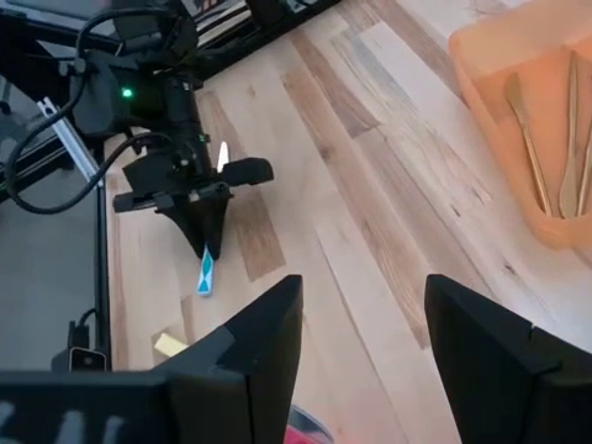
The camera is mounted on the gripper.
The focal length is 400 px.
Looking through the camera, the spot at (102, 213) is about 62.3 centimetres away.
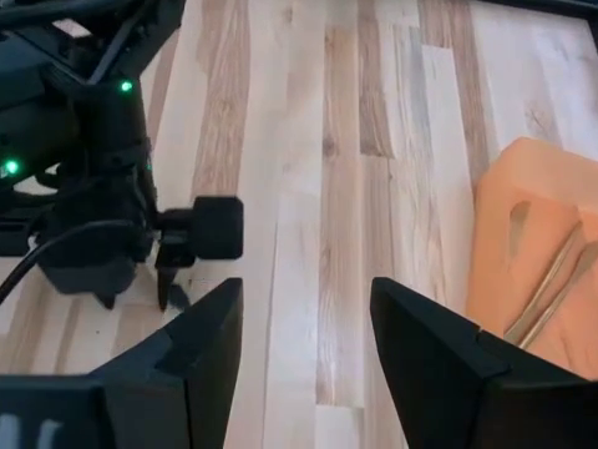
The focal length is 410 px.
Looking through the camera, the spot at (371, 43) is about 53.6 centimetres away.
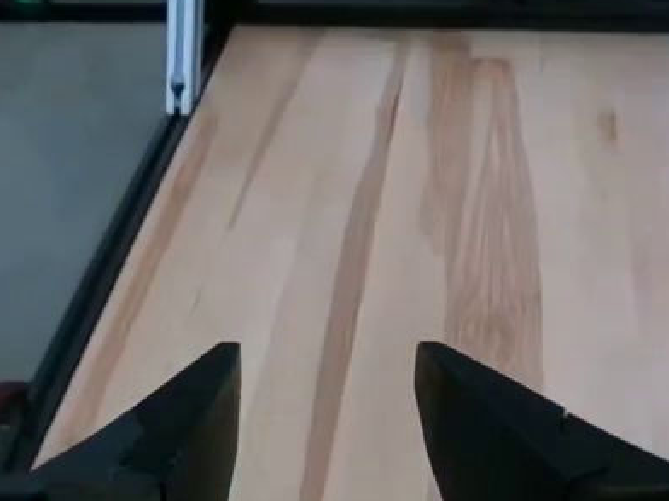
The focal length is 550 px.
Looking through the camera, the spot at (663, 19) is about 40.7 centimetres away.
